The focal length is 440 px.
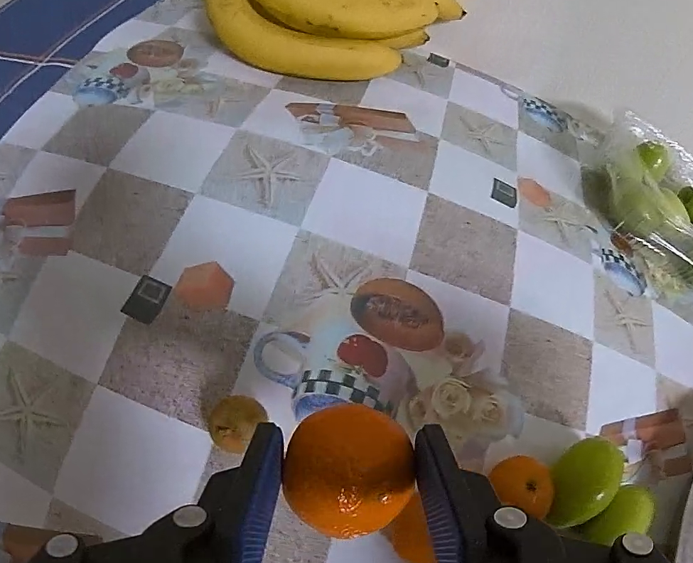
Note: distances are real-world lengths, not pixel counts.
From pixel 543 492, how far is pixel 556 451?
0.157 ft

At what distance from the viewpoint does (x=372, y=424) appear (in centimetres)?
11.2

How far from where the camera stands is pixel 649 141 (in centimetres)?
33.0

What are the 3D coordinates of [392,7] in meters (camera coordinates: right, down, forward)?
(0.036, -0.217, 0.295)

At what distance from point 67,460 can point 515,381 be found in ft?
0.799

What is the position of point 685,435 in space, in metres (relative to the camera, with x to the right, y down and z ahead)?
(0.254, 0.108, 0.238)

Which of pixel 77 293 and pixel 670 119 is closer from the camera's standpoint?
pixel 77 293

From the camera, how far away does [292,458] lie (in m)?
0.108

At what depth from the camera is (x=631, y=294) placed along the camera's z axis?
0.285 metres

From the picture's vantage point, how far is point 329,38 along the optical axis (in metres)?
0.308

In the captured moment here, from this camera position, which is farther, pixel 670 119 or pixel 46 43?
pixel 670 119

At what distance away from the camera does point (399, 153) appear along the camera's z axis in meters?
0.299

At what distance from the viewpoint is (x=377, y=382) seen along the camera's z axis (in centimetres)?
21.7

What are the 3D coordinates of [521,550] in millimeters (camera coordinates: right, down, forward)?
(31, 46, 61)

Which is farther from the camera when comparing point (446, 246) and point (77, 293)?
point (446, 246)

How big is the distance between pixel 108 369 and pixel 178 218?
0.313ft

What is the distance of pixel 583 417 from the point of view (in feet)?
0.752

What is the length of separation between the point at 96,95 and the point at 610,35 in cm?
45.3

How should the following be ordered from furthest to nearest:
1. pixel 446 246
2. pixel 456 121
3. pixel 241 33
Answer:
pixel 456 121, pixel 241 33, pixel 446 246

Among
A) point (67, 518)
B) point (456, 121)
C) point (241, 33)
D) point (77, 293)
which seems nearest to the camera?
point (67, 518)

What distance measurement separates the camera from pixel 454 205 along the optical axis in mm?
285

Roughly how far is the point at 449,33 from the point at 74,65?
13.74 inches

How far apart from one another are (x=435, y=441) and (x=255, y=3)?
1.130 feet
